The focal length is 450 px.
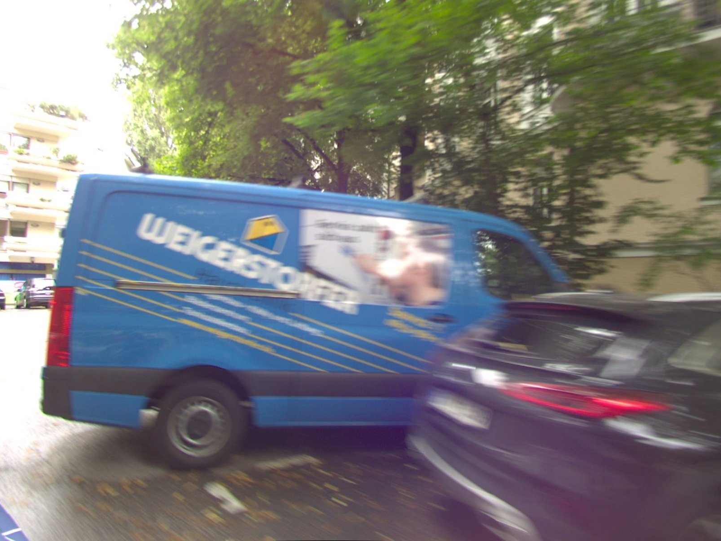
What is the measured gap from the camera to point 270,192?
3.71 metres

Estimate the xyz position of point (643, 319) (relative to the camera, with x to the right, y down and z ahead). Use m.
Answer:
(1.33, 0.22, 2.22)

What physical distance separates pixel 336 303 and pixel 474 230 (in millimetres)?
1476

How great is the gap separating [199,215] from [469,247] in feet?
7.77

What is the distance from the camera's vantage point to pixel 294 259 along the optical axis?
3.68 meters

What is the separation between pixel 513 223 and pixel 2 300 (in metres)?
27.7

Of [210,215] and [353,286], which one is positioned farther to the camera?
[353,286]

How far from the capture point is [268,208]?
3.68 meters

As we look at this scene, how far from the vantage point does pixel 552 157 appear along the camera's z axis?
8.90 m

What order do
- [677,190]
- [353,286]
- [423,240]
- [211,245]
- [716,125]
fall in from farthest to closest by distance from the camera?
[677,190], [716,125], [423,240], [353,286], [211,245]

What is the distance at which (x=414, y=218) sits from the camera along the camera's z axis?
4068mm

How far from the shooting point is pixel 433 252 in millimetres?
4069

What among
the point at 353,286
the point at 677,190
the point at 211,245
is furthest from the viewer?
the point at 677,190

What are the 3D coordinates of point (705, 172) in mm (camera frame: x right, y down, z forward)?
(7381, -2041, 10176)

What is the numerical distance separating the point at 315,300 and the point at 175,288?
1.10 meters

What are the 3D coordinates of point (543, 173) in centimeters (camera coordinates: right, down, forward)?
(289, -150, 735)

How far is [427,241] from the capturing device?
4.07 meters

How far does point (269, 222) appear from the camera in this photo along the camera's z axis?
11.9 feet

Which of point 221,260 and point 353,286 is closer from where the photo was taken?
point 221,260

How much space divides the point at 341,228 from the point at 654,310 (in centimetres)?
232

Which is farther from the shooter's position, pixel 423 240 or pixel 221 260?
pixel 423 240

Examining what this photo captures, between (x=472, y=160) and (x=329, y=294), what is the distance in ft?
16.2

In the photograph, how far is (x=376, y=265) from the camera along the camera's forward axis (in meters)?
3.87
